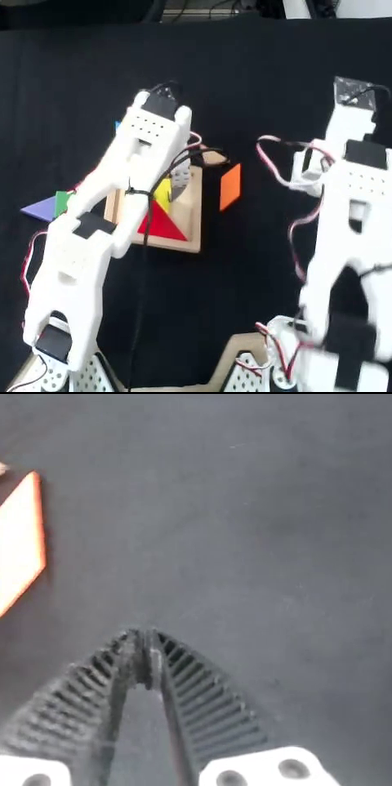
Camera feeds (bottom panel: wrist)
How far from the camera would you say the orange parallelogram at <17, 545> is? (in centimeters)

That's 19.4 cm.

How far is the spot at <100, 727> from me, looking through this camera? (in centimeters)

That's 8.8 cm.

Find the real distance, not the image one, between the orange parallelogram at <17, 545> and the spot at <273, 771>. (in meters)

I'd say 0.168 m.

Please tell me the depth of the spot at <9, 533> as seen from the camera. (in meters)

I'd say 0.193 m.

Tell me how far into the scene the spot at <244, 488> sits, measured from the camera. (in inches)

Roughly 8.1 in.

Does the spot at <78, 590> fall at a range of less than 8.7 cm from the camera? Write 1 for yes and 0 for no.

0

